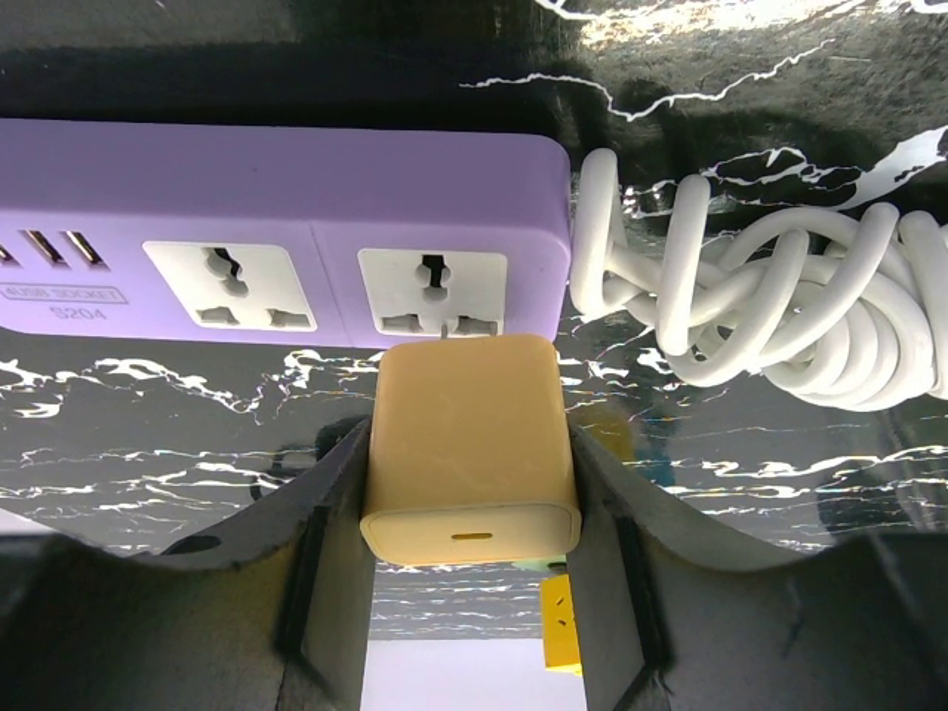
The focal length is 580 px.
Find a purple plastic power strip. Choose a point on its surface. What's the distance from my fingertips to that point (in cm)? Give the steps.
Where the fingertips would meet: pixel (472, 437), depth ≈ 14.9 cm
Purple plastic power strip: pixel (323, 193), depth ≈ 13.1 cm
Forward = object depth - fingertip depth = 13.1 - 14.9 = -1.8 cm
Right of the fingertips ≈ -3.4 cm
Down from the fingertips ≈ -5.8 cm
Total distance = sqrt(forward^2 + right^2 + down^2) = sqrt((-1.8)^2 + (-3.4)^2 + (-5.8)^2) = 7.0 cm
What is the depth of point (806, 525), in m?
0.082
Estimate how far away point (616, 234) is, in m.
0.150
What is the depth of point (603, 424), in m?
0.282
